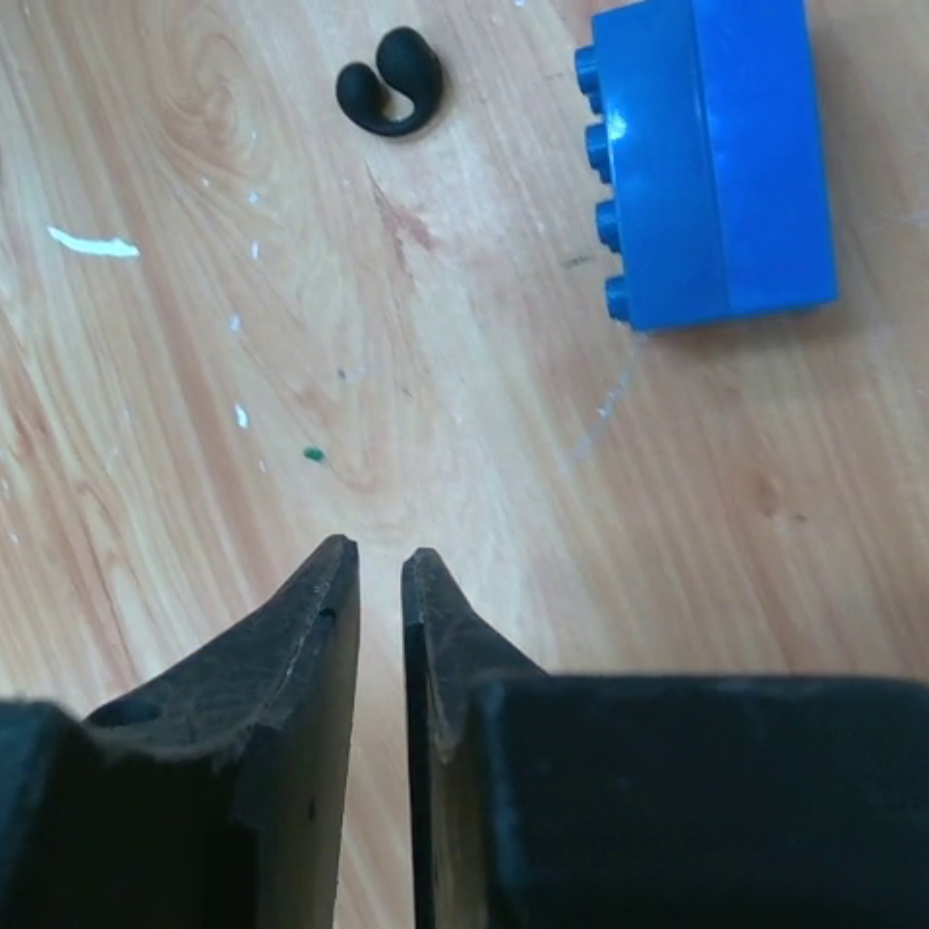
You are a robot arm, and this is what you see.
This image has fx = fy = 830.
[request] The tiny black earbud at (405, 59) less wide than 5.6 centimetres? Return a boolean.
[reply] true
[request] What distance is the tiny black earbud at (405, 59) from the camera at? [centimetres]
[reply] The depth is 19.7 centimetres.
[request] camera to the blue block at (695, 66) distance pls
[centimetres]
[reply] Its depth is about 15.9 centimetres.
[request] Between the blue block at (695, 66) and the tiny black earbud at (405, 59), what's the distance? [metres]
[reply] 0.071 metres
